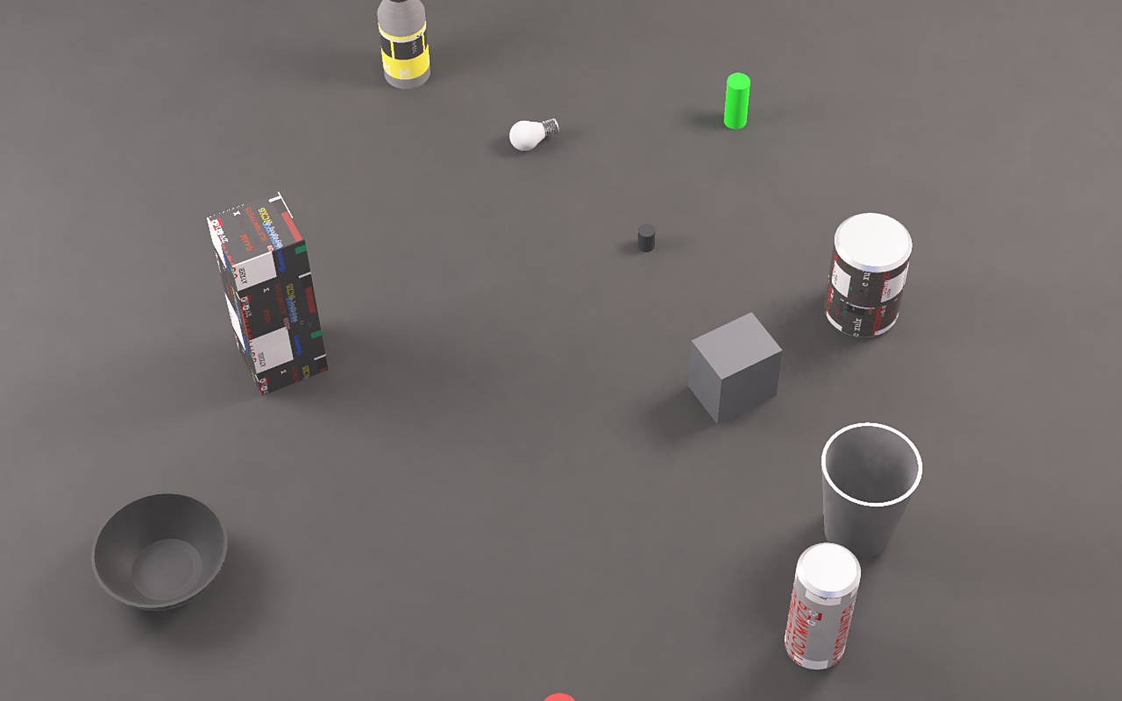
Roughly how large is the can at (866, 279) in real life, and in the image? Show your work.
True size ≈ 12.5 cm
Endpoints: (857, 336), (877, 214)
Size in the image = √((877 − 857)² + (336 − 214)²) = 124 px
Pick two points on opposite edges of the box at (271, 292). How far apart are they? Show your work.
True size ≈ 8.2 cm
Endpoints: (228, 303), (312, 283)
Size in the image = √((312 − 228)² + (303 − 283)²) = 86 px
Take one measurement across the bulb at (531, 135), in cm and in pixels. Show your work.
True size ≈ 5.4 cm
Endpoints: (509, 137), (557, 133)
Size in the image = √((557 − 509)² + (137 − 133)²) = 48 px
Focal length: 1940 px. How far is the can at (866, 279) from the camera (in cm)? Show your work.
Depth = focal length × true size ÷ size in the image = 1940 × 12.5 ÷ 124 = 195.6 cm
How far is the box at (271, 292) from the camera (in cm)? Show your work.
Depth = focal length × true size ÷ size in the image = 1940 × 8.2 ÷ 86 = 185.0 cm
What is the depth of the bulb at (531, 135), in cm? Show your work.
Depth = focal length × true size ÷ size in the image = 1940 × 5.4 ÷ 48 = 218.2 cm
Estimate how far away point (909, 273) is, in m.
1.972
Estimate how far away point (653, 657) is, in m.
1.713
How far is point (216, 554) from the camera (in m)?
1.760
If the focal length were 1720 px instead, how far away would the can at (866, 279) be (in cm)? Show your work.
Depth = focal length × true size ÷ size in the image = 1720 × 12.5 ÷ 124 = 173.4 cm
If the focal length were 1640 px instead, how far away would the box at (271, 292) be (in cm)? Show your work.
Depth = focal length × true size ÷ size in the image = 1640 × 8.2 ÷ 86 = 156.4 cm
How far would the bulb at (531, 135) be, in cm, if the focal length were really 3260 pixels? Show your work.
Depth = focal length × true size ÷ size in the image = 3260 × 5.4 ÷ 48 = 366.8 cm
